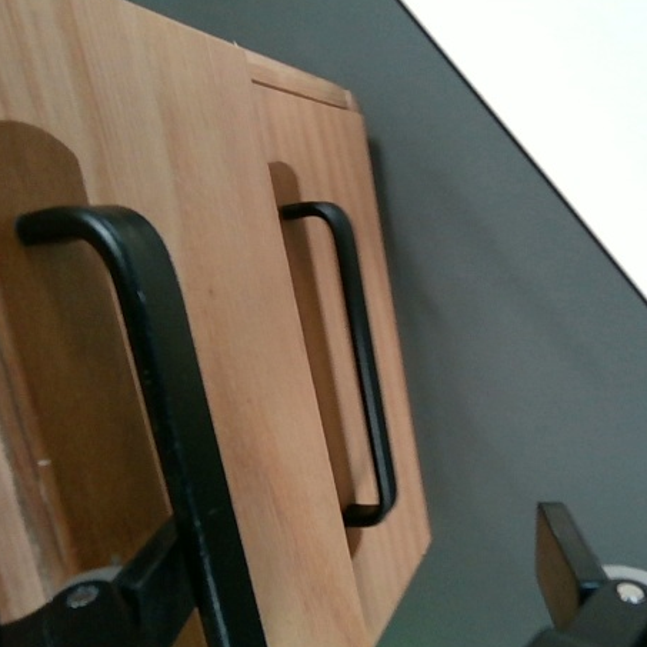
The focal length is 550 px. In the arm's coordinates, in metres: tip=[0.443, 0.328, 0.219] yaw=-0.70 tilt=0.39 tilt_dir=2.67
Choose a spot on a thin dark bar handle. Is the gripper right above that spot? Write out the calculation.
Thin dark bar handle: pixel (360, 514)
Where the gripper would land: (521, 330)
Gap right in the picture ≈ -0.060 m
Gap up in the picture ≈ -0.076 m
Picture right, in the arm's axes = (cos(yaw), sin(yaw)) = (cos(-0.70), sin(-0.70)) = (0.765, -0.644)
Picture up, in the arm's axes = (-sin(yaw), cos(yaw)) = (0.644, 0.765)
Move = gap right × picture right + gap up × picture up = -0.060 × (0.765, -0.644) + (-0.076) × (0.644, 0.765) = (-0.095, -0.019) m
Goal = tip + move = (0.443, 0.328) + (-0.095, -0.019) = (0.348, 0.309) m
Distance to move = √((-0.095)² + (-0.019)²) = 0.097 m
Lined up (within 0.02 m)? 0.097 ≥ 0.02, so no
